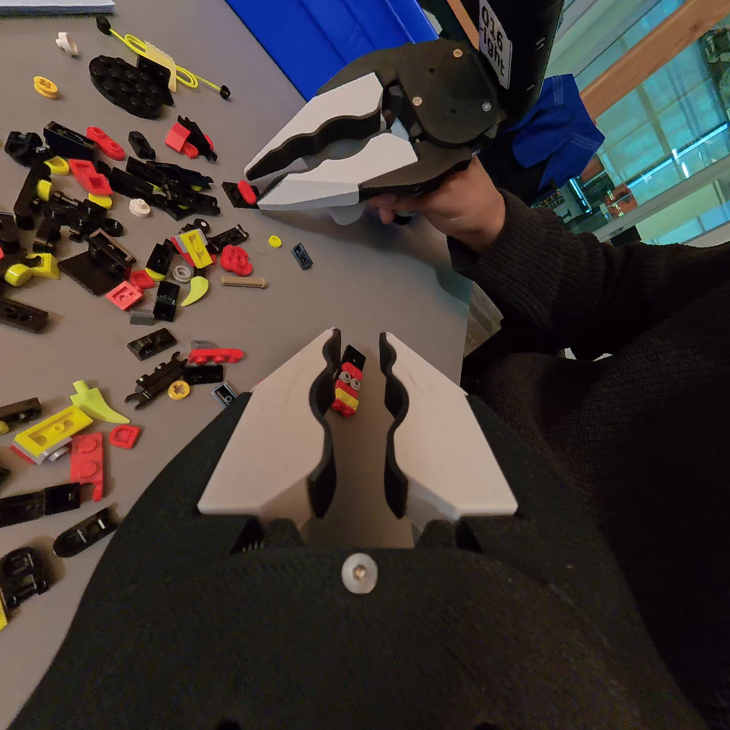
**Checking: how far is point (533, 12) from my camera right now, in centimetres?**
13.9 centimetres from the camera.

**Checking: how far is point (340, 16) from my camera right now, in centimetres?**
25.2 centimetres from the camera.

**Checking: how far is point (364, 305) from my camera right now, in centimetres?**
24.3 centimetres from the camera.

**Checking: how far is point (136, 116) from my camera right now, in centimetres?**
16.9 centimetres from the camera.

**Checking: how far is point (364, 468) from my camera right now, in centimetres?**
18.1 centimetres from the camera.

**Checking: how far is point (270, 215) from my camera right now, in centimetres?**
21.0 centimetres from the camera.

